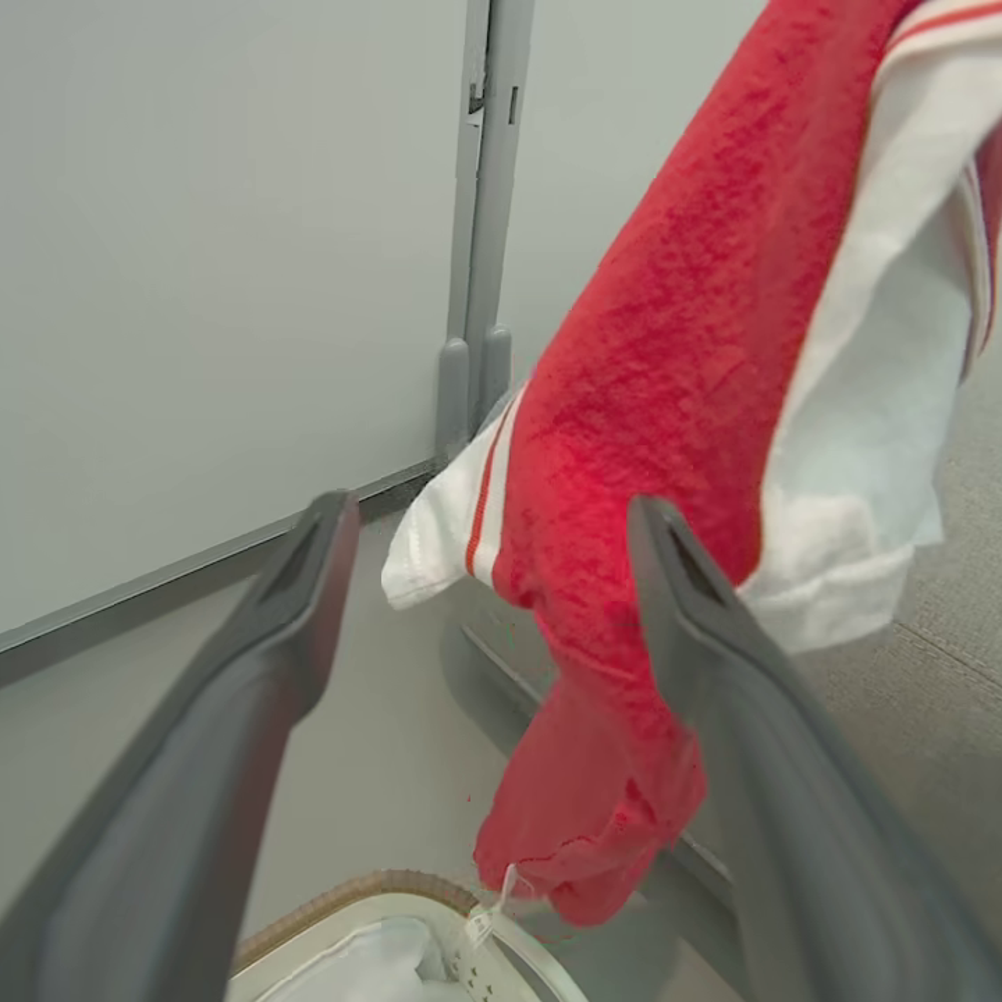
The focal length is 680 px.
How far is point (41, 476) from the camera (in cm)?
55.2
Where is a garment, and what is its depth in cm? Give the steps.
Pixel: (777, 329)
Edges: (588, 286), (938, 535)
Apparent size = √((938 - 588)² + (535 - 286)²) = 430 px
Actual size ≈ 9.7 cm
Depth = focal length · actual size / apparent size = 680 · 9.7 / 430 = 15.3 cm
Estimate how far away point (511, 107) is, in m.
0.705
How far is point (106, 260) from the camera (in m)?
0.509
